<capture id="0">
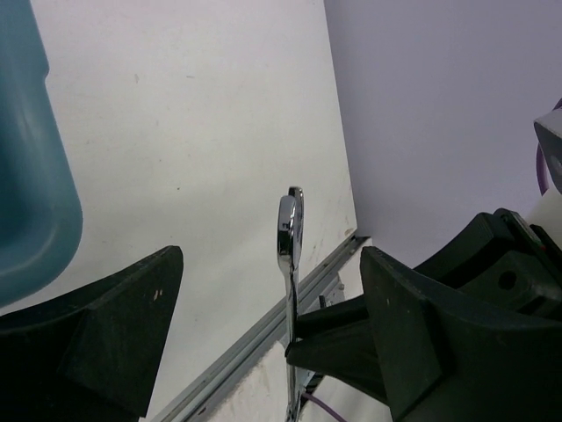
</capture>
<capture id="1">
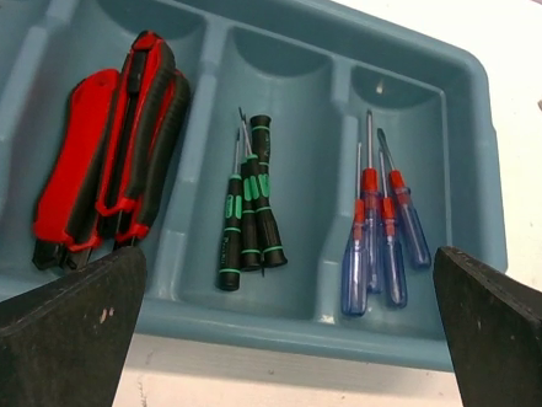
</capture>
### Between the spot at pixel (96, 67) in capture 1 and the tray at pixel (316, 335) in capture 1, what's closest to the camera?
the tray at pixel (316, 335) in capture 1

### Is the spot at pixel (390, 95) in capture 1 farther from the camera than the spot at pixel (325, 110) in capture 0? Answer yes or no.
no

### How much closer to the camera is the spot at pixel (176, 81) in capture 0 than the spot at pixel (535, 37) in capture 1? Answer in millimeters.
326 mm

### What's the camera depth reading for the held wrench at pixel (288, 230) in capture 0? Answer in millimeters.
147 mm

